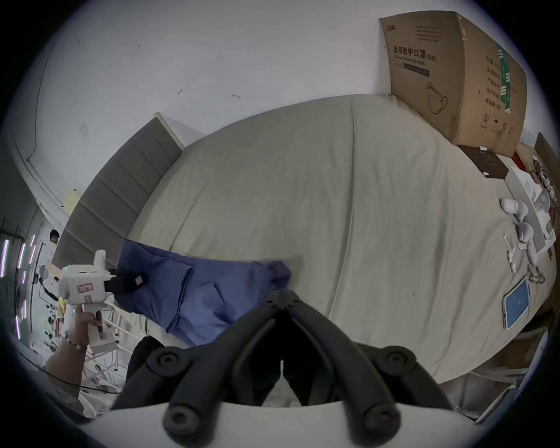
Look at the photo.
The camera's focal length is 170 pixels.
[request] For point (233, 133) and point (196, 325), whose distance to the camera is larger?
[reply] Point (233, 133)
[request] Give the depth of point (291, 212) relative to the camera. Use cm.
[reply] Approximately 35.9 cm
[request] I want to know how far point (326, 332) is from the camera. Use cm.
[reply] Approximately 6.1 cm
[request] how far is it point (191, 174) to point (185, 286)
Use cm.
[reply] Approximately 55.4 cm
